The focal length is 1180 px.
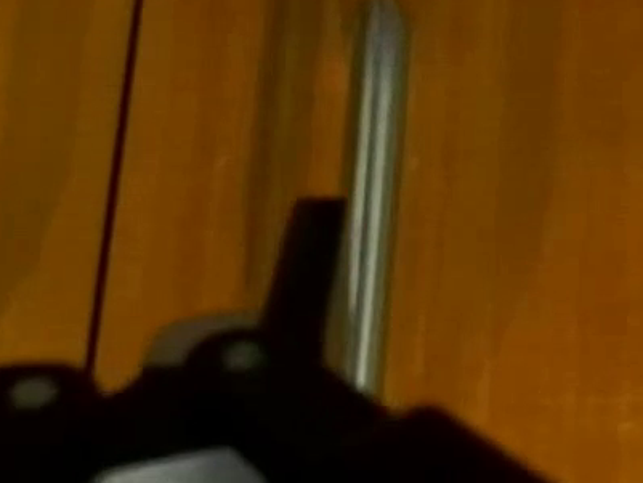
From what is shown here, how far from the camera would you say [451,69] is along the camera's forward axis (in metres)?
0.228

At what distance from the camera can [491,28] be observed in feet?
0.751

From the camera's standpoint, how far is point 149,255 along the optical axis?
0.222 m

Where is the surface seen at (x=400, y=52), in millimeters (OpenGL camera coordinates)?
(13, 32, -196)

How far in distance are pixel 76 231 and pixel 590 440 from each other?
0.103 metres

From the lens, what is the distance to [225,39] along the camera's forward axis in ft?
0.744

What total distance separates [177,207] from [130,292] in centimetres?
1.7

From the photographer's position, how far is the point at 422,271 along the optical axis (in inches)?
8.78

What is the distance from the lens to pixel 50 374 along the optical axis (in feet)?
0.376

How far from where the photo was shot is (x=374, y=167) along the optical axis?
0.191m

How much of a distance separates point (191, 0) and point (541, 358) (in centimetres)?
9.6

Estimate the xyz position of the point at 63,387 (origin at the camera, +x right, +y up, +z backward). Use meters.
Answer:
(-0.023, -0.013, -0.114)

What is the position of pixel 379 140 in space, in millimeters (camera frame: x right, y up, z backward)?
(10, 17, -192)

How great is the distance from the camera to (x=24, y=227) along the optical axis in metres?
0.223

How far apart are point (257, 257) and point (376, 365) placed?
1.71 inches

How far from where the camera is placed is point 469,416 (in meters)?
0.220
